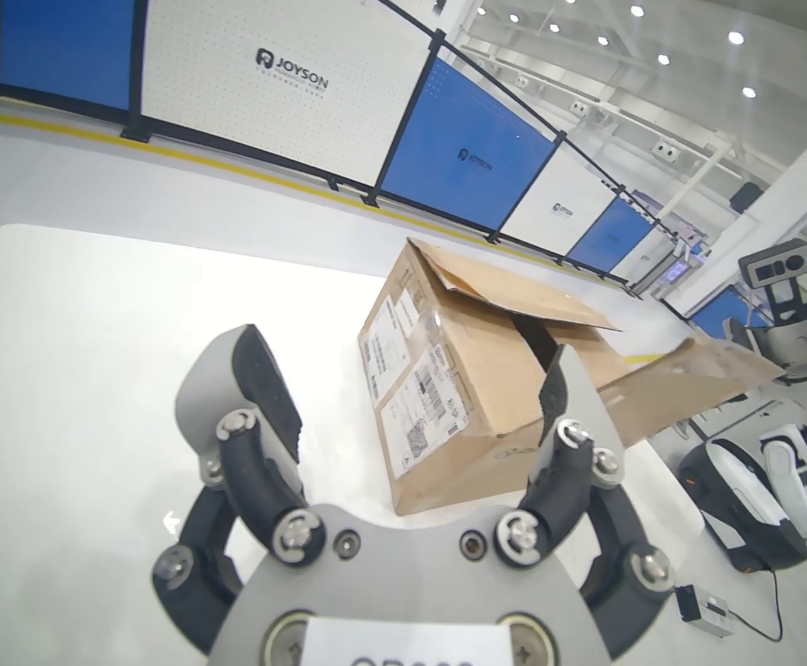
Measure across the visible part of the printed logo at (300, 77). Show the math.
True size ≈ 41.2 cm
Opposite edges: (255, 56), (325, 89)
Size in the image = √((325 - 255)² + (89 - 56)²) = 77 px
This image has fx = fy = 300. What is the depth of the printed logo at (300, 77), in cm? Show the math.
Distance from the camera = focal length × true size / size in the image = 300 × 41.2 / 77 = 160.5 cm
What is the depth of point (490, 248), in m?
3.166
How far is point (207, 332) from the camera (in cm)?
32.3
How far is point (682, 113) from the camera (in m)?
4.451
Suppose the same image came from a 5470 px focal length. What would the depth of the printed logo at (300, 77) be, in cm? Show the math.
Distance from the camera = focal length × true size / size in the image = 5470 × 41.2 / 77 = 2926.8 cm
